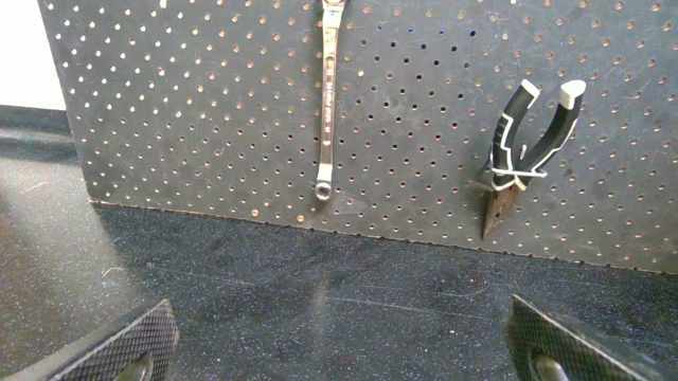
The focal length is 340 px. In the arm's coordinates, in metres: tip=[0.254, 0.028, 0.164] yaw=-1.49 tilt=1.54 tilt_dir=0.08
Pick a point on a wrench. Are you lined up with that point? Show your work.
Wrench: pixel (327, 101)
Going straight down, the gripper lands: below the image
Error right in the image ≈ -0.021 m
Error up in the image ≈ 0.250 m
Image right, in the arm's axes = (cos(yaw), sin(yaw)) = (cos(-1.49), sin(-1.49)) = (0.081, -0.997)
Image up, in the arm's axes = (-sin(yaw), cos(yaw)) = (0.997, 0.081)
Move = error right * image right + error up * image up = -0.021 * (0.081, -0.997) + 0.250 * (0.997, 0.081) = (0.248, 0.041) m
New position = tip + move = (0.254, 0.028) + (0.248, 0.041) = (0.502, 0.069) m
Distance to move = sqrt(0.248^2 + 0.041^2) = 0.251 m
Lined up (within 0.02 m)? 0.251 >= 0.02, so no
